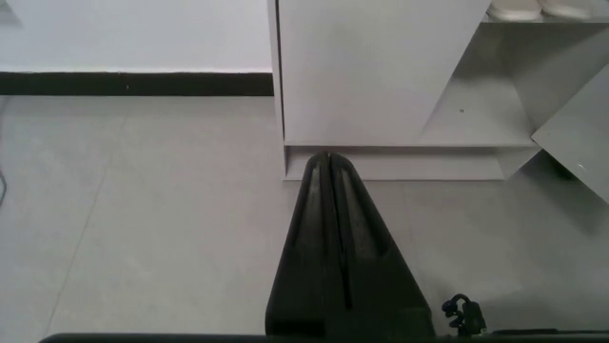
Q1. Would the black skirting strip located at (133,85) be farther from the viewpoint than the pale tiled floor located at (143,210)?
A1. Yes.

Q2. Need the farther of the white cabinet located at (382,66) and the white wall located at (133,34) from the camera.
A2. white wall

